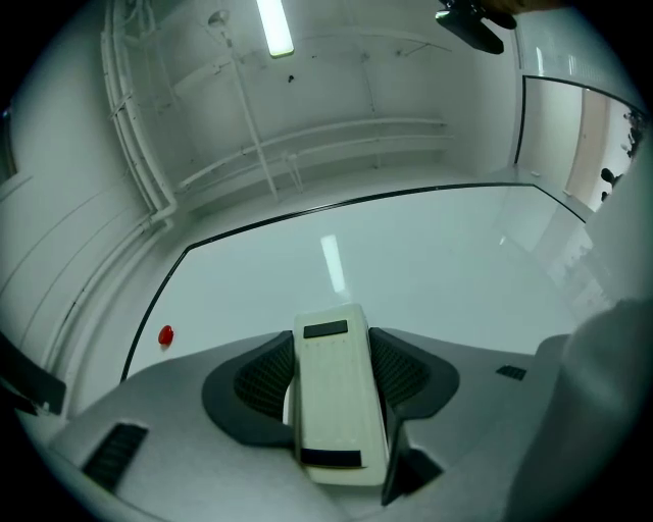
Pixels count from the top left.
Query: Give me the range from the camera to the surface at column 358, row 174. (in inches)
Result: 67 inches
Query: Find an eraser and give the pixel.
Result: column 334, row 393
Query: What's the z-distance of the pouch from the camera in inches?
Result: No pouch in view, so I can't say.
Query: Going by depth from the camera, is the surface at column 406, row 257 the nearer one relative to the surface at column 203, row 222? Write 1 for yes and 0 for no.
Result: 1
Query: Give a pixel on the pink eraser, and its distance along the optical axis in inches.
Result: I'd need a view that shows the pink eraser, and this one doesn't.
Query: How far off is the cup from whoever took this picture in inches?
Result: I'd need a view that shows the cup, and this one doesn't.
